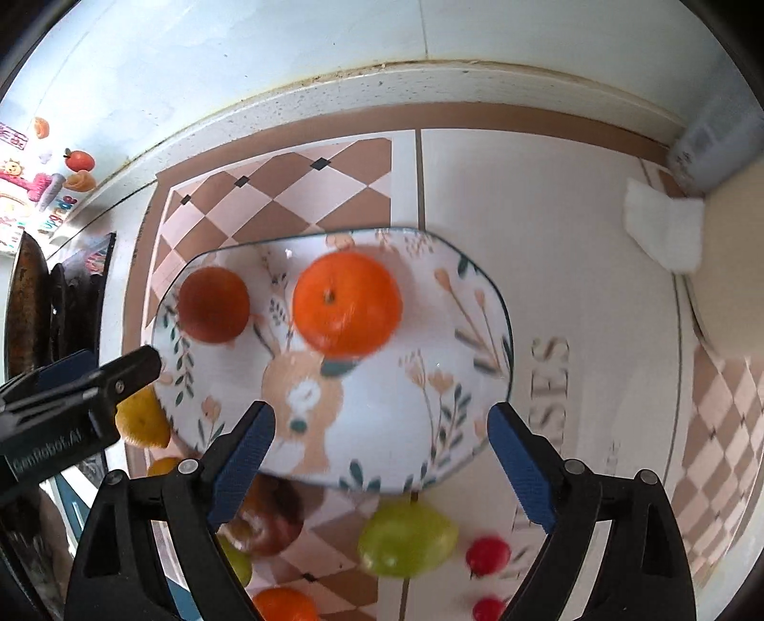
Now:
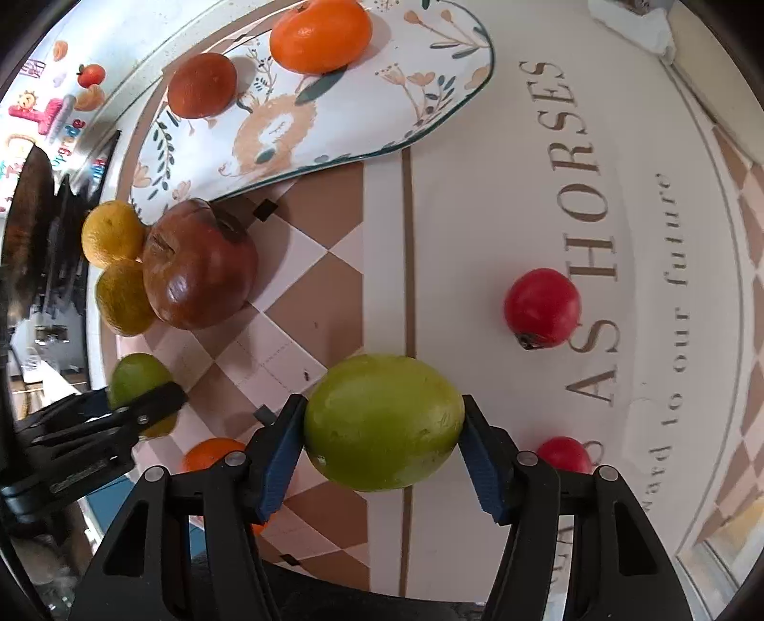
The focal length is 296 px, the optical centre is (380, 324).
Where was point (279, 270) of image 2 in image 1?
[319, 509]
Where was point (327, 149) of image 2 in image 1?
[358, 453]
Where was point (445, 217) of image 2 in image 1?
[439, 500]
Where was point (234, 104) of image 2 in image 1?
[252, 328]
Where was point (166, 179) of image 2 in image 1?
[189, 383]
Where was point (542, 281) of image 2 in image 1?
[489, 551]
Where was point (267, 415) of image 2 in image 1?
[310, 577]
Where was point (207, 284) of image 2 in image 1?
[282, 543]
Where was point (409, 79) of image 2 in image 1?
[429, 379]
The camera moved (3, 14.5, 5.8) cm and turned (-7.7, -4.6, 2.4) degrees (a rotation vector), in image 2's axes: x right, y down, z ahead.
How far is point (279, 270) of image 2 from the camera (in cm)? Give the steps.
Match in image 1: (319, 509)
Lens distortion: too large to triangulate
Depth ≈ 15.3 cm
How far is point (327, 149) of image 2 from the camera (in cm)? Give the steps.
Match in image 1: (358, 453)
Lens distortion: too large to triangulate
Depth ≈ 13.1 cm
